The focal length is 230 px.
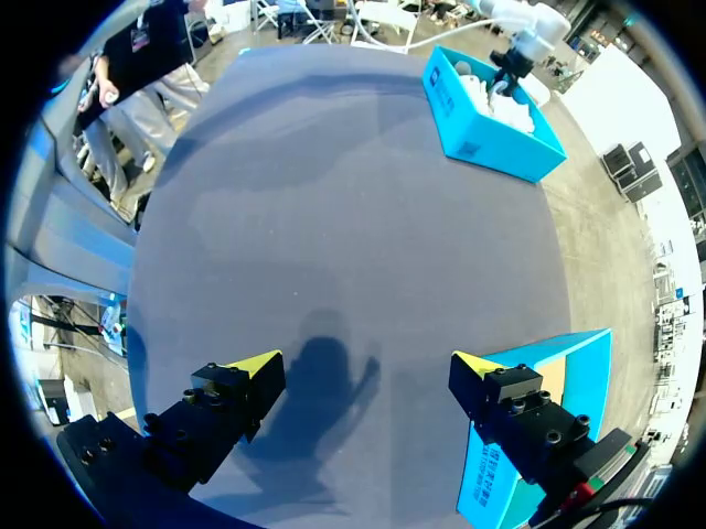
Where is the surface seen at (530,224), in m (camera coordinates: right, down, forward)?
(0.384, -0.111, 0.448)

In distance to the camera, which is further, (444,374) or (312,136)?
(312,136)

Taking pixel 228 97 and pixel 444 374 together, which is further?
pixel 228 97

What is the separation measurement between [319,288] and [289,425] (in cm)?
21.9

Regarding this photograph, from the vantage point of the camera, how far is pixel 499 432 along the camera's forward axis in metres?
0.061

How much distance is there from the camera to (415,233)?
0.383 metres

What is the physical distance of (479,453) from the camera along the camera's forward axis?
0.872ft

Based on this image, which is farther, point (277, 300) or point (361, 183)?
point (361, 183)

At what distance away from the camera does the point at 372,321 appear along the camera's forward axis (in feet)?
1.102

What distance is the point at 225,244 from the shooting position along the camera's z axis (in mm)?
324

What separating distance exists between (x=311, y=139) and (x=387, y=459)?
0.593 m

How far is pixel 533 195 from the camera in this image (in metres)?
0.479

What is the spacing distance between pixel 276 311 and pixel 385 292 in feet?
0.542

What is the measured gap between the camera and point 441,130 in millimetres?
449

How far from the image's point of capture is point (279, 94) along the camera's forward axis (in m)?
0.424

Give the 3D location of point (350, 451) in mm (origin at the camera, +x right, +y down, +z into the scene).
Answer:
(-28, 279, 279)

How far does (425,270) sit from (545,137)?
20.49 inches
